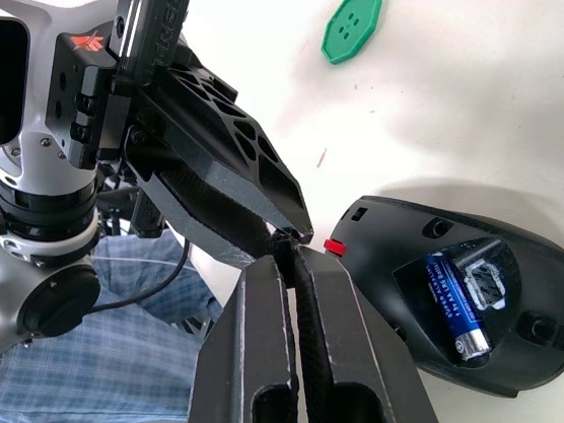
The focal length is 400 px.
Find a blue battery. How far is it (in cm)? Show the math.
Location: (455, 309)
Endpoints: (431, 254), (477, 356)
Apparent size = √((477 - 431)² + (356 - 254)²) = 112 px
Physical size ≈ 3.7 cm
Depth = focal length · physical size / apparent size = 400 · 3.7 / 112 = 13.2 cm
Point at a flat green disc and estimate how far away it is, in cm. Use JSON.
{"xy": [351, 27], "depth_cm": 25.5}
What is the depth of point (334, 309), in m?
0.07
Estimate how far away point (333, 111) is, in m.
0.26
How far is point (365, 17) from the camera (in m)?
0.24
